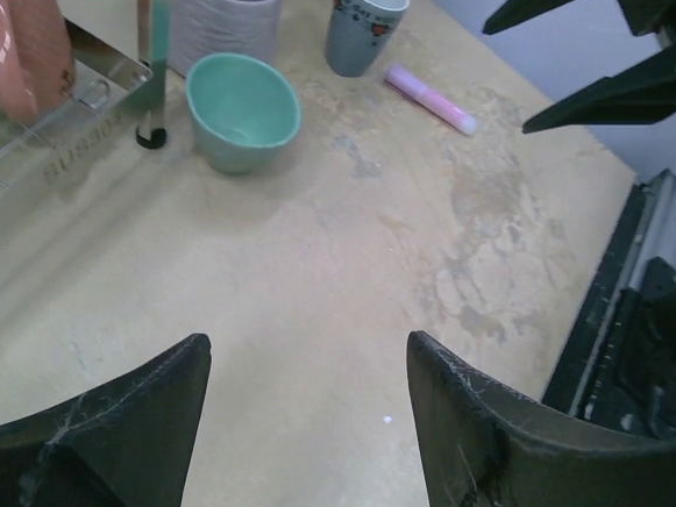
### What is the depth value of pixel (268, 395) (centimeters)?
29.5 cm

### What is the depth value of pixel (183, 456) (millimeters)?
117 mm

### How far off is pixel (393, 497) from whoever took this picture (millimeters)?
292 mm

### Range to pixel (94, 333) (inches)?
10.8 in

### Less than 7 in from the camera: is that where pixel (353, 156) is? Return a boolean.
false

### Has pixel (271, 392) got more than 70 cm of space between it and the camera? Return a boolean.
false

